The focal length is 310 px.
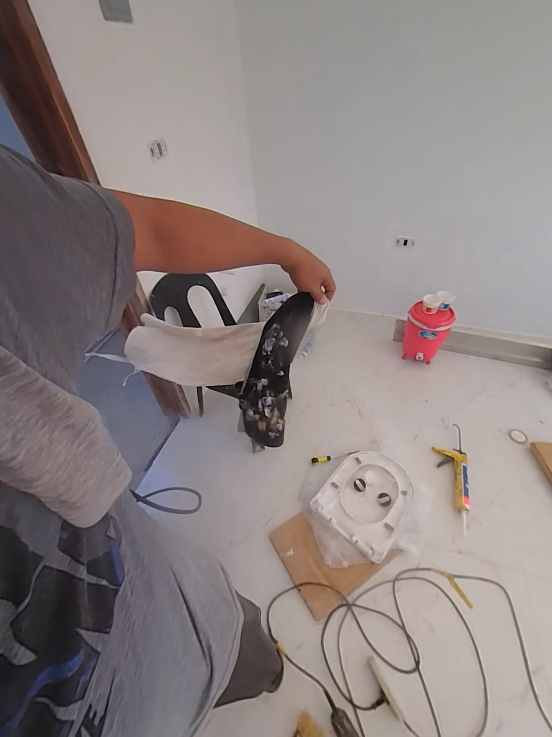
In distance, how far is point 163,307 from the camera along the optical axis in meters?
1.291

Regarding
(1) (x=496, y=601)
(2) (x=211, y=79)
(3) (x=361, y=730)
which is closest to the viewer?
(2) (x=211, y=79)

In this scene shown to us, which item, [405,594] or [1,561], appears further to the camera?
[405,594]

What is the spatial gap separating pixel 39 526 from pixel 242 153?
123.5 centimetres

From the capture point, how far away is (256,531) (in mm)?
1286

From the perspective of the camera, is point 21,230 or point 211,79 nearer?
point 21,230

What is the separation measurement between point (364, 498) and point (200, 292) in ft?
3.850

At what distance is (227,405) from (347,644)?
1.094m

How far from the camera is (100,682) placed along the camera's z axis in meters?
0.231

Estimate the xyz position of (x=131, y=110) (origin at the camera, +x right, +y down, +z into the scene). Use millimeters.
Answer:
(-495, -885, 1053)

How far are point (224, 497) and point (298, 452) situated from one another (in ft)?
1.323

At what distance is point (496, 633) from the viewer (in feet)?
3.392

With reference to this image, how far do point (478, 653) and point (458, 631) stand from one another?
7.0 cm

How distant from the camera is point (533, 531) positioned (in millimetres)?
1226

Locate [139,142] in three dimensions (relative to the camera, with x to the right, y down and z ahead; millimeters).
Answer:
(-514, -846, 1151)

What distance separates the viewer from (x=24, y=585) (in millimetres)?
180

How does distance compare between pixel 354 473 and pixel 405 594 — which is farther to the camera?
pixel 354 473

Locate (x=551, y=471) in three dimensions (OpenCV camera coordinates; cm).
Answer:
(126.8, 47.5, 141.1)

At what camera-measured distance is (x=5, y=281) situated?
18.7 cm

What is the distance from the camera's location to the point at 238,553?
123.2cm

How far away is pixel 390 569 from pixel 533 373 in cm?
148.5

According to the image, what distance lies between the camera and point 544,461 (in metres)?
1.448

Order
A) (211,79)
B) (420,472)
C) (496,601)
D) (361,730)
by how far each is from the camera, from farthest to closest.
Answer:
(420,472) → (496,601) → (361,730) → (211,79)
